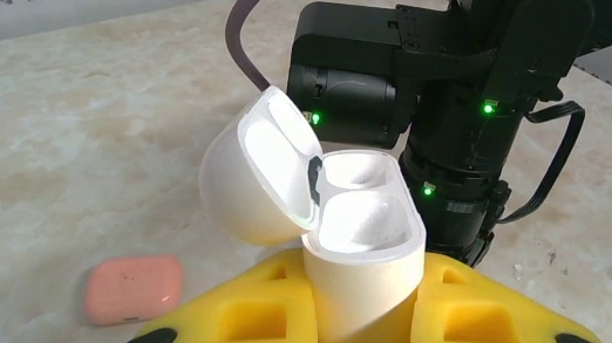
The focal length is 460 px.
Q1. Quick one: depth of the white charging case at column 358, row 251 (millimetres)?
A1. 76 millimetres

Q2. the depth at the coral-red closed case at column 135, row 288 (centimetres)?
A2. 30.2 centimetres

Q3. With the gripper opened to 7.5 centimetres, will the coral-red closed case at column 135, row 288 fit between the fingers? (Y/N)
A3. Y

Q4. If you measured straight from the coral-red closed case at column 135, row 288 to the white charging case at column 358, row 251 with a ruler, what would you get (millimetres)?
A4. 286 millimetres

